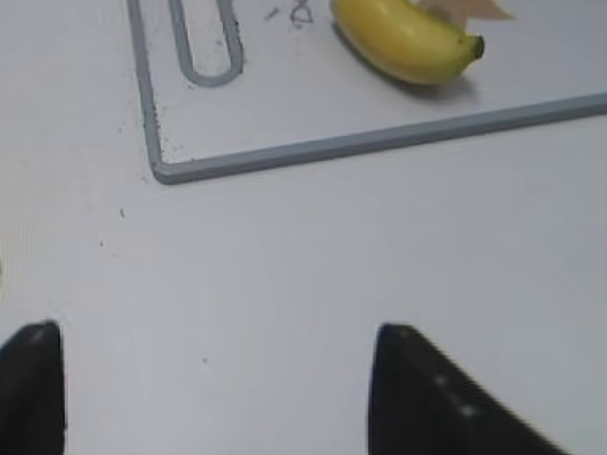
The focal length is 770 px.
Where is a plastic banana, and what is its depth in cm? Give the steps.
Location: (410, 45)
Opposite edges: (377, 68), (419, 9)
Apparent span = √((419 − 377)² + (68 − 9)²) = 72 px
Actual span ≈ 4.0 cm
Depth = focal length × actual span ÷ apparent span = 770 × 4.0 ÷ 72 = 42.8 cm
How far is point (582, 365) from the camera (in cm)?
38.4
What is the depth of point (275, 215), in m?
0.436
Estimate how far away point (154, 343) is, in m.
0.407
